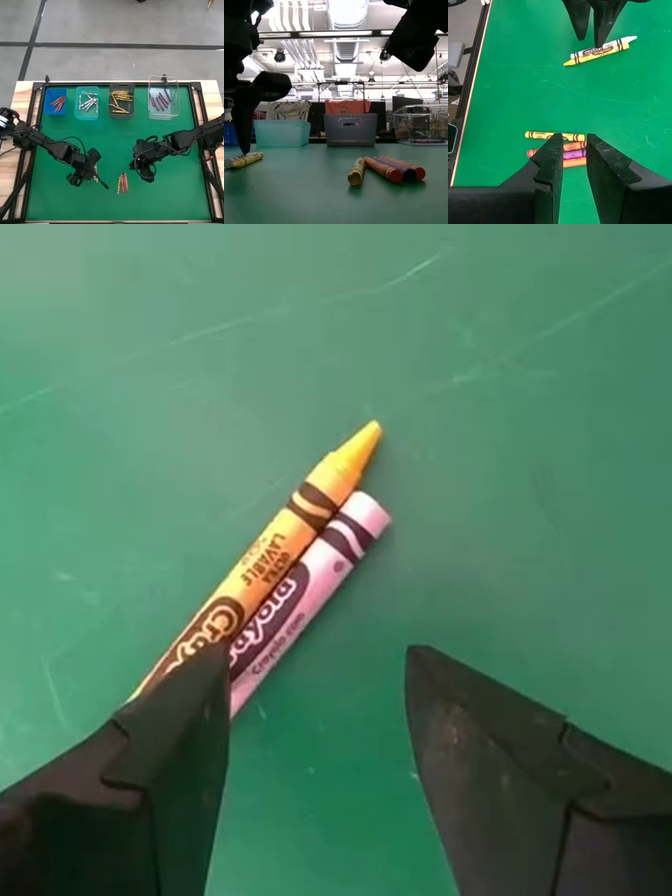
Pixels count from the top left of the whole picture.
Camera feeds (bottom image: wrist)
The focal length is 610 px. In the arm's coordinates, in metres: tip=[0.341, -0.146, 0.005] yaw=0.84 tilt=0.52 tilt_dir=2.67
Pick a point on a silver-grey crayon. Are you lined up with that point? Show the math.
Silver-grey crayon: at (305, 598)
Spot straight below the gripper: (322, 670)
Gap right in the picture ≈ -0.003 m
Gap up in the picture ≈ 0.014 m
Picture right, in the arm's axes = (cos(yaw), sin(yaw)) = (cos(0.84), sin(0.84)) = (0.667, 0.745)
Picture up, in the arm's axes = (-sin(yaw), cos(yaw)) = (-0.745, 0.667)
Move = gap right * picture right + gap up * picture up = -0.003 * (0.667, 0.745) + 0.014 * (-0.745, 0.667) = (-0.012, 0.007) m
Target = tip + move = (0.341, -0.146) + (-0.012, 0.007) = (0.329, -0.139) m
Distance to move = sqrt((-0.012)^2 + 0.007^2) = 0.014 m
Lined up (within 0.02 m)? 0.014 < 0.02, so yes
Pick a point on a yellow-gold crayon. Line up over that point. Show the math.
Yellow-gold crayon: at (279, 560)
Spot straight below the gripper: (322, 670)
Gap right in the picture ≈ -0.007 m
Gap up in the picture ≈ 0.020 m
Picture right, in the arm's axes = (cos(yaw), sin(yaw)) = (cos(0.84), sin(0.84)) = (0.667, 0.745)
Picture up, in the arm's axes = (-sin(yaw), cos(yaw)) = (-0.745, 0.667)
Move = gap right * picture right + gap up * picture up = -0.007 * (0.667, 0.745) + 0.020 * (-0.745, 0.667) = (-0.020, 0.008) m
Target = tip + move = (0.341, -0.146) + (-0.020, 0.008) = (0.321, -0.138) m
Distance to move = sqrt((-0.020)^2 + 0.008^2) = 0.022 m
Already lined up (within 0.02 m)? 0.022 >= 0.02, so no
